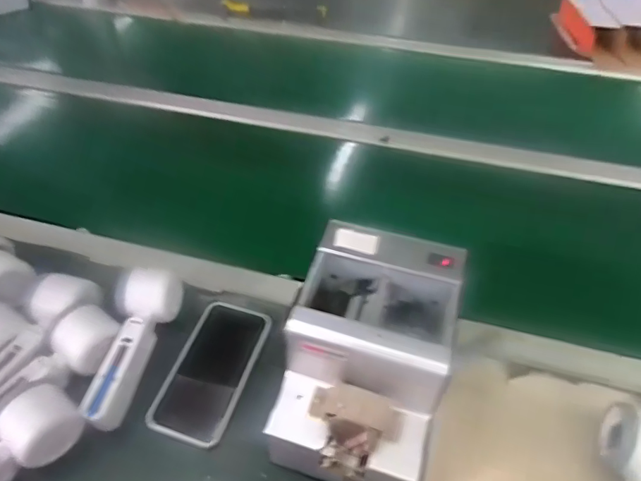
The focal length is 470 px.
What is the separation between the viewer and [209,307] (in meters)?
0.51

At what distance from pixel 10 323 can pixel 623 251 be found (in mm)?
682

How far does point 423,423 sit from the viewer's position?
372 millimetres

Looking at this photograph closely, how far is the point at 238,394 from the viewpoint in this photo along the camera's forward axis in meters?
0.46

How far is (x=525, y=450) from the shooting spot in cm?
42.8

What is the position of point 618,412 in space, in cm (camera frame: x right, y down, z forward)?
(25.8, 15.0, 41.3)

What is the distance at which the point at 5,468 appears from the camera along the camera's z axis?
1.262ft

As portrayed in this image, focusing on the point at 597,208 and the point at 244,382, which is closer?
the point at 244,382

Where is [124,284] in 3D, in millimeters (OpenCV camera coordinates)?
(-198, 45, 472)

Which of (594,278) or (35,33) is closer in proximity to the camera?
(594,278)

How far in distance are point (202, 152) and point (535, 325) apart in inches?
30.74

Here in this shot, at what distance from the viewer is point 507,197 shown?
24.66 inches

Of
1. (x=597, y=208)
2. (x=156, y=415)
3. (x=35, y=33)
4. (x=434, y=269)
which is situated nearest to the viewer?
(x=434, y=269)

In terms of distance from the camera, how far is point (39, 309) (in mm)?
464

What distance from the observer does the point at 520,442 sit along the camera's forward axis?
432 millimetres

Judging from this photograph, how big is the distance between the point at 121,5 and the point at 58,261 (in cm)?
77.4

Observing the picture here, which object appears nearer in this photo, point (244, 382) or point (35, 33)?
point (244, 382)

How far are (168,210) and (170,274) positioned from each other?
57.6cm

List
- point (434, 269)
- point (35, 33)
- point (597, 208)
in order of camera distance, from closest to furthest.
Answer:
1. point (434, 269)
2. point (597, 208)
3. point (35, 33)

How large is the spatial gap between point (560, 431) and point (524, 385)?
0.164 ft

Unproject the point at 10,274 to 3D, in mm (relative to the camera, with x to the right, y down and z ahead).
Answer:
(-315, 35, 472)

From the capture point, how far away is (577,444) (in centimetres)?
42.9

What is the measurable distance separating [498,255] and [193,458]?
447 millimetres
